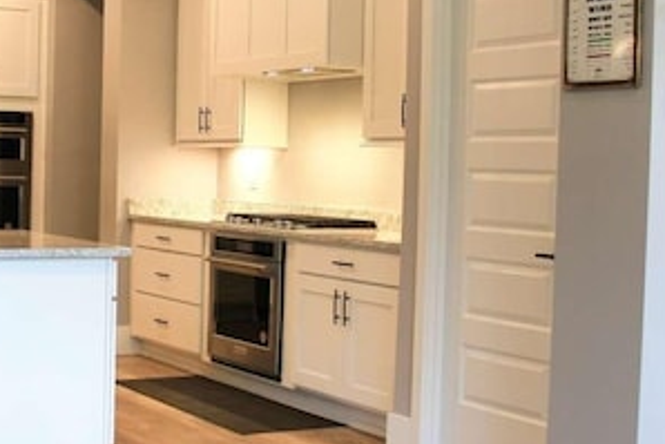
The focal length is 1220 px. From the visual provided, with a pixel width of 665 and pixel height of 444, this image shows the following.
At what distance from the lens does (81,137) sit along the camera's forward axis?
8.36m

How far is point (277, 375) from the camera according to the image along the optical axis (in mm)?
5924

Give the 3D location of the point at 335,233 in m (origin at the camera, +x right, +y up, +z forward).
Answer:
(0.01, -0.05, 5.55)

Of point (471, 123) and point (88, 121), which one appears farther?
point (88, 121)

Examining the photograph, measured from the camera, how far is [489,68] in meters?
4.73

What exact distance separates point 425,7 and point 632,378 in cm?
176

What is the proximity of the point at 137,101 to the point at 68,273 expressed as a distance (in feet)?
10.5

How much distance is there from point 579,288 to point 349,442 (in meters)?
1.60

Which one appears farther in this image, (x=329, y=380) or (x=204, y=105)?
(x=204, y=105)

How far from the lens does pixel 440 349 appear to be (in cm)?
487

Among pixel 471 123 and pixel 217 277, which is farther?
pixel 217 277

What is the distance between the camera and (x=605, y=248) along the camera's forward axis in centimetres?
394

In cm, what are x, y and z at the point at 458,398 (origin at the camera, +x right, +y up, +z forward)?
(49, -69, 484)

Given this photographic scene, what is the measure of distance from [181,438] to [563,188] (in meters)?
2.04

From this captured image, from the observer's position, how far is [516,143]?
4618 mm

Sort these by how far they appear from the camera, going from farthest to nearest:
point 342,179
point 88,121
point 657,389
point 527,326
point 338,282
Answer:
point 88,121 → point 342,179 → point 338,282 → point 527,326 → point 657,389

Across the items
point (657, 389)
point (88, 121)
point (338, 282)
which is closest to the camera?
point (657, 389)

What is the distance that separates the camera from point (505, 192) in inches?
183

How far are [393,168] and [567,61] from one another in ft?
6.95

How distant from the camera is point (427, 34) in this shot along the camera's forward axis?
15.9ft

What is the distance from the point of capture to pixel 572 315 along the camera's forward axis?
4.04 m

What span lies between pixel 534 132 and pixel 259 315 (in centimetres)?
200

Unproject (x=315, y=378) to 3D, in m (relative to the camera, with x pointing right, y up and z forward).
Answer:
(-0.08, -0.72, 5.65)
